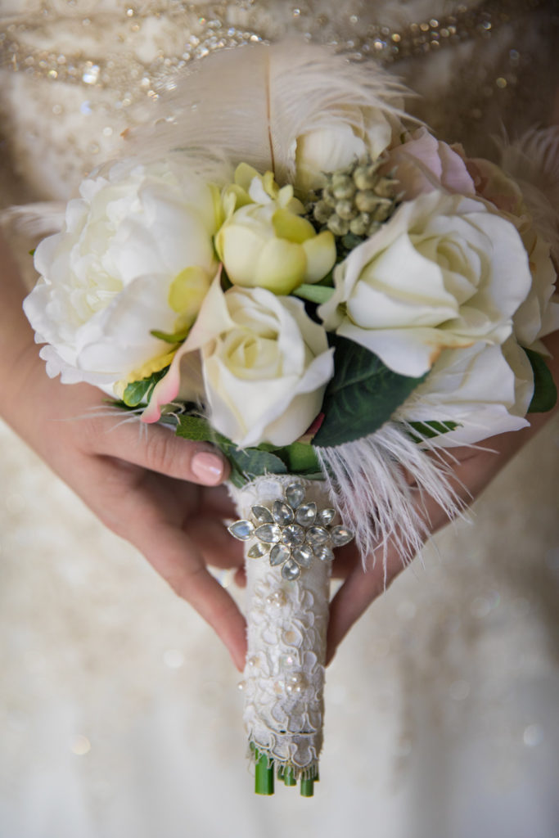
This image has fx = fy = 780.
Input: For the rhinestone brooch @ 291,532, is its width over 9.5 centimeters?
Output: no
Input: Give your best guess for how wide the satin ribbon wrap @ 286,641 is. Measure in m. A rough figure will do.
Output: around 0.03 meters
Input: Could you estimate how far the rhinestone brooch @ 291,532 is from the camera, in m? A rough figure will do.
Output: around 0.32 meters
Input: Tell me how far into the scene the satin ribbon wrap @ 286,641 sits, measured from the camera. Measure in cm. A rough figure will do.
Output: around 33 centimeters
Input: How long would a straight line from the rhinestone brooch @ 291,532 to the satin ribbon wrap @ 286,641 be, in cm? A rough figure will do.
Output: around 5 centimeters
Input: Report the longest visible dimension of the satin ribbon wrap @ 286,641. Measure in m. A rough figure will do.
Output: around 0.13 meters
